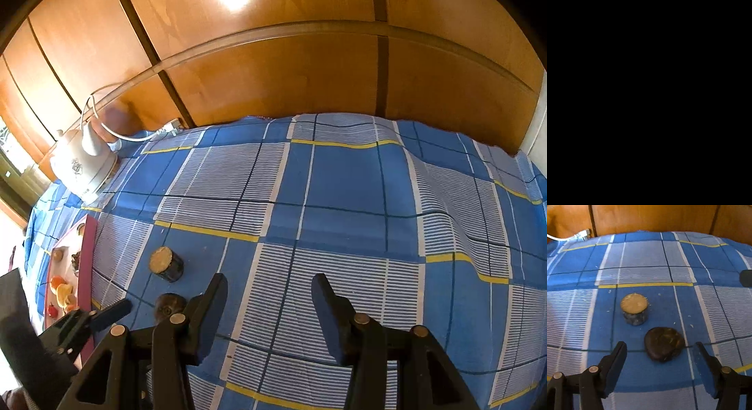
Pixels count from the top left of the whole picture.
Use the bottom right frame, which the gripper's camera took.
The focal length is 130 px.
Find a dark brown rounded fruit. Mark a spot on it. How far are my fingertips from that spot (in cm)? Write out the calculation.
Where the fingertips would meet: pixel (659, 343), depth ≈ 13.1 cm
Dark brown rounded fruit: pixel (664, 343), depth ≈ 13.7 cm
Ahead = object depth − fingertip depth = 13.7 − 13.1 = 0.6 cm
Right of the fingertips ≈ 0.6 cm
Down from the fingertips ≈ 0.3 cm
Distance = √(ahead² + right² + down²) = √(0.6² + 0.6² + 0.3²) = 0.9 cm
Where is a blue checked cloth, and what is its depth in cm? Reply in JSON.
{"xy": [652, 263], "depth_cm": 24.5}
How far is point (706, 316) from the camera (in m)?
0.19
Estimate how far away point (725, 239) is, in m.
0.37
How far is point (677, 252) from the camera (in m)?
0.28
